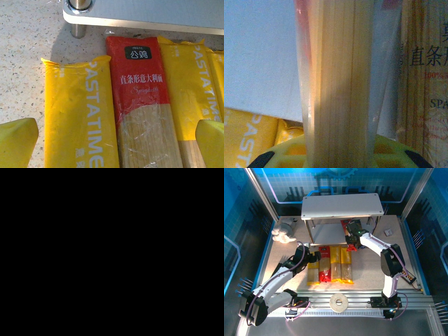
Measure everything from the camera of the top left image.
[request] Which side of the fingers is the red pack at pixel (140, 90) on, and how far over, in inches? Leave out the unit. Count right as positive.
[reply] +1.3
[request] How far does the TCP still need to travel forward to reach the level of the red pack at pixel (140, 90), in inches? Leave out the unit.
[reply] 4.2
